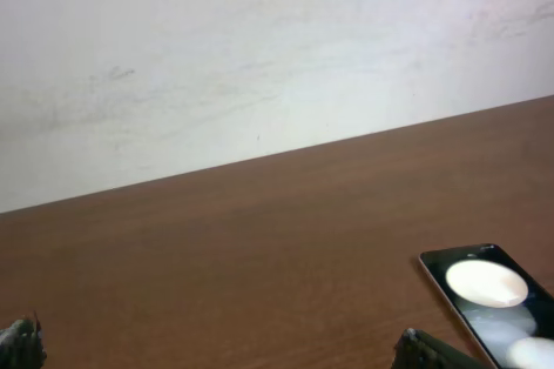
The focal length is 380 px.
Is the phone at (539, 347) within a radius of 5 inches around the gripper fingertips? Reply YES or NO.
NO.
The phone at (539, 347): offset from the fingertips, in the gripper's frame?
Right: 8.4 inches / down: 4.8 inches / forward: 4.7 inches.
